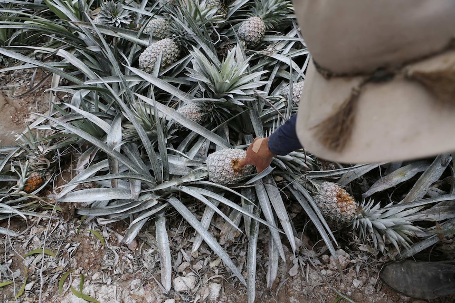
Find the real distance, not the image one, between the silvery green leaf at pixel 98,144 and the pineapple at pixel 366,217.
A) 122 centimeters
B) 69 centimeters

B) 69 centimeters

Depth estimate for the silvery green leaf at pixel 98,144, please.
A) 54 centimeters
B) 84 centimeters
C) 22 centimeters
D) 35 centimeters

B) 84 centimeters

